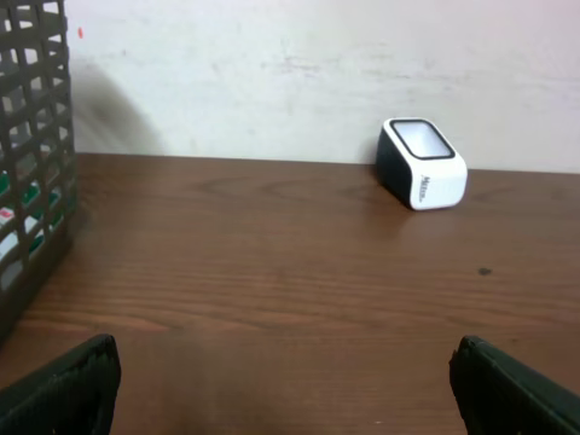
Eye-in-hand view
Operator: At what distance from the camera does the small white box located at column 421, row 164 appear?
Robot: In camera coordinates, the small white box located at column 421, row 164 has a depth of 481 mm.
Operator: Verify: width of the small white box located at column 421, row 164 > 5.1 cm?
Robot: yep
